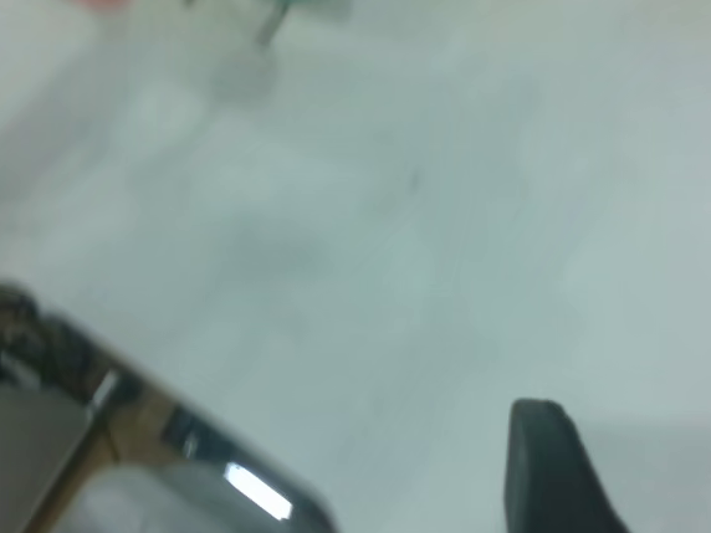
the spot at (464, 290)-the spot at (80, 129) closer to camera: The spot at (464, 290).
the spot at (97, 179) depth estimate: 25in.
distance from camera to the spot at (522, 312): 21in.
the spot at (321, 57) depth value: 25in.
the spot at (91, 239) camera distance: 25in.
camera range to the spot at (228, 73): 25in.
